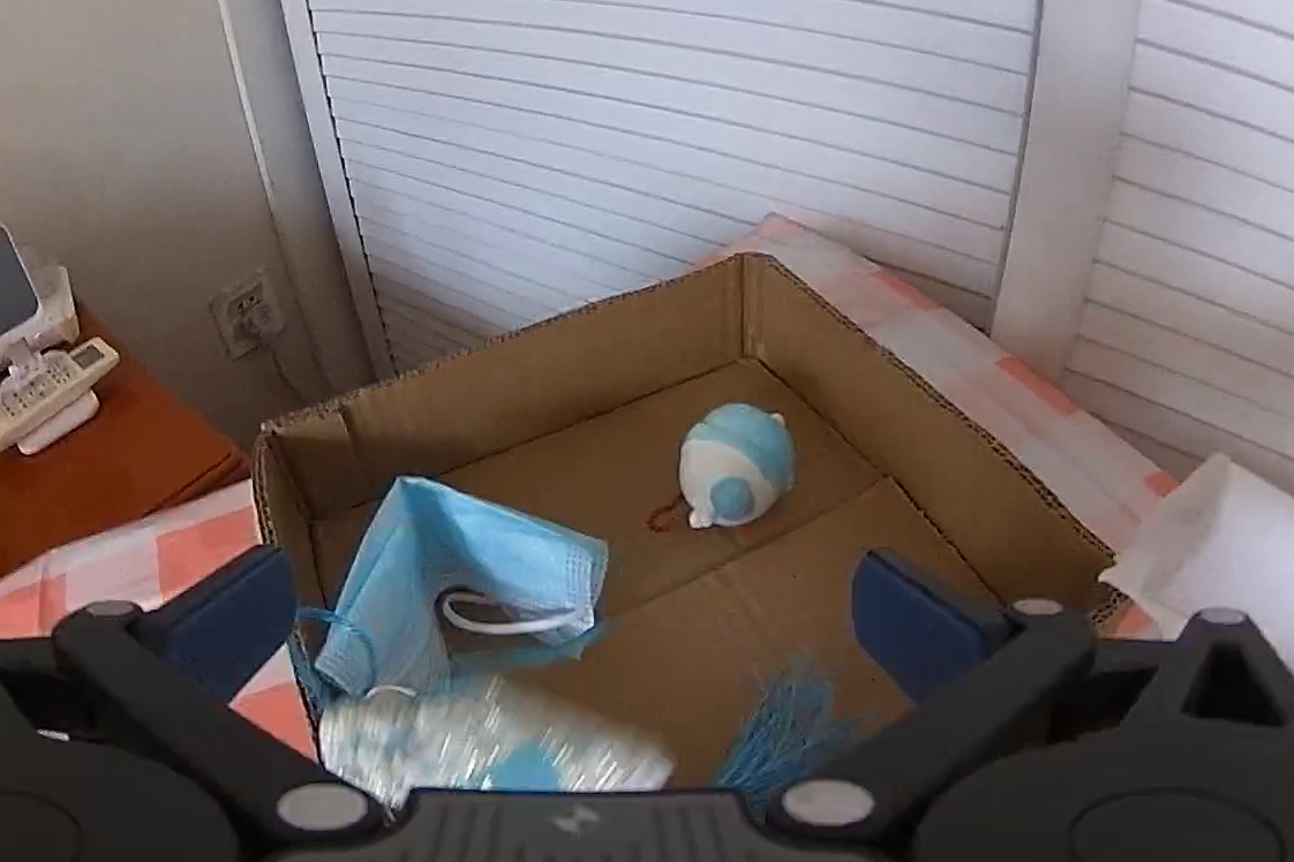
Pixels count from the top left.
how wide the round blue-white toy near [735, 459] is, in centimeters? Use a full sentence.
Width-wise, the round blue-white toy near [735, 459] comes in at 4.7 cm.
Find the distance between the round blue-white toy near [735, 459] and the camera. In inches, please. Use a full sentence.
In camera coordinates, the round blue-white toy near [735, 459] has a depth of 13.1 in.
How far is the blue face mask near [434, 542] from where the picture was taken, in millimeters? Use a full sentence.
The distance between the lens and the blue face mask near [434, 542] is 323 mm.
